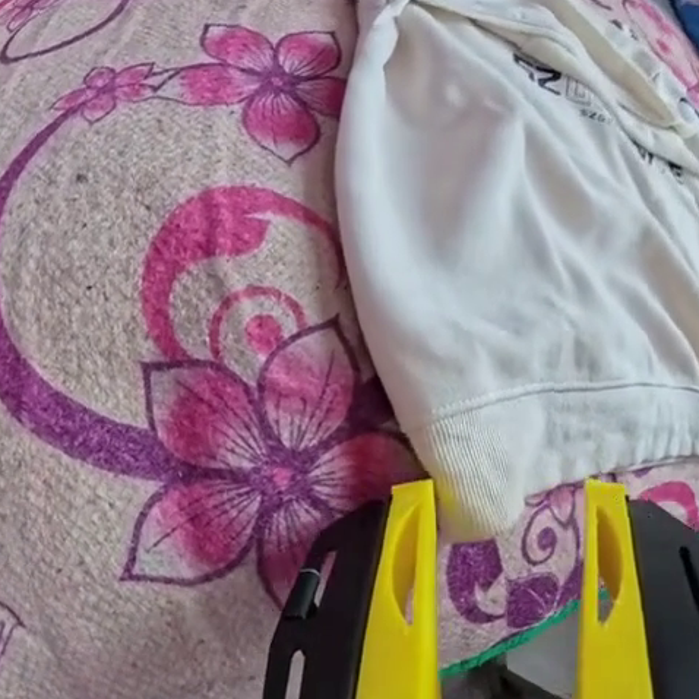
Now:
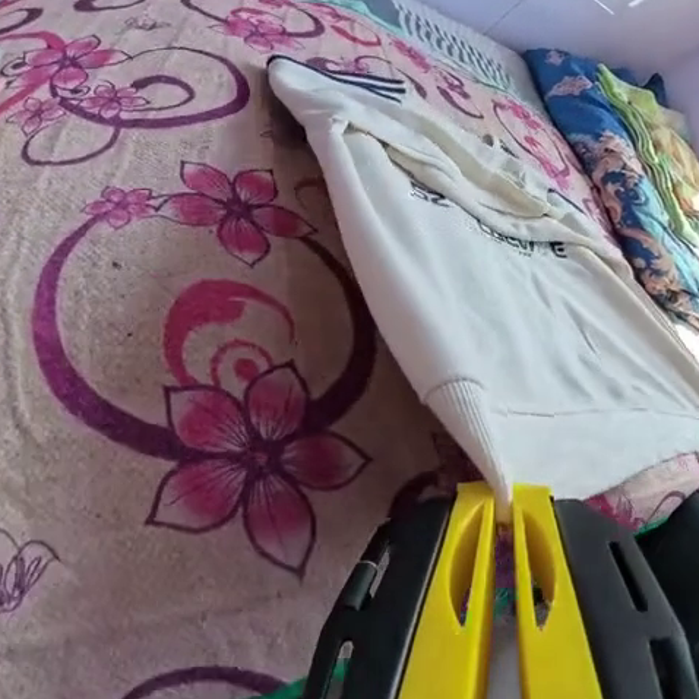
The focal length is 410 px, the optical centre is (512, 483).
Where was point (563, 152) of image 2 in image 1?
[696, 66]
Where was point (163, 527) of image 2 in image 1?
[145, 581]
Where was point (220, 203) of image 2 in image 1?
[251, 75]
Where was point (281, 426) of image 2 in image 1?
[314, 425]
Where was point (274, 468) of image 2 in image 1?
[300, 492]
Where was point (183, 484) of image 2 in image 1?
[170, 517]
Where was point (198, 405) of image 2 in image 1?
[189, 393]
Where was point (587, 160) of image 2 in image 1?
out of view
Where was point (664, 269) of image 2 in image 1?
out of view
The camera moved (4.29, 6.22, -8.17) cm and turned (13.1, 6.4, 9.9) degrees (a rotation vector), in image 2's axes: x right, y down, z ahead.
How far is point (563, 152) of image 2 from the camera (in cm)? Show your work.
Same point in image 1: (696, 66)
Lens distortion: too large to triangulate
Depth by eye: about 88.0 cm
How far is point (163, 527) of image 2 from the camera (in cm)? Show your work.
Same point in image 1: (145, 581)
Lens distortion: too large to triangulate
Depth by eye: about 16.8 cm
